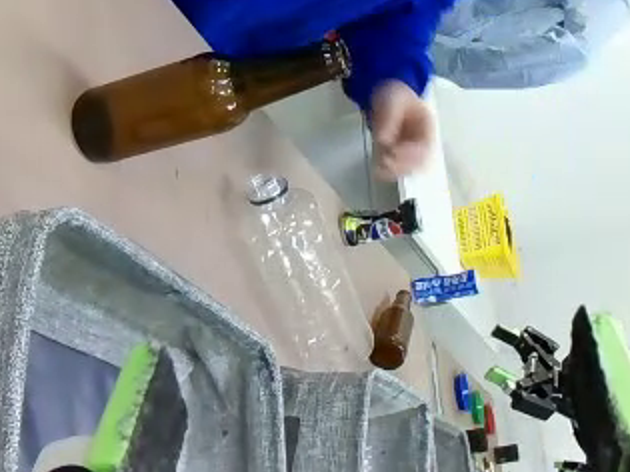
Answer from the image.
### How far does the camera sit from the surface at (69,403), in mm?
413 mm

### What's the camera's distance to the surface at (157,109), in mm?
456 mm

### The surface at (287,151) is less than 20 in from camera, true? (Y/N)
N

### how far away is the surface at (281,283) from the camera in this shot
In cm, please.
76.0 cm

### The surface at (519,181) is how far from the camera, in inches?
124.2 in

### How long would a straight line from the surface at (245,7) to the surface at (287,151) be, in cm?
20.5 cm

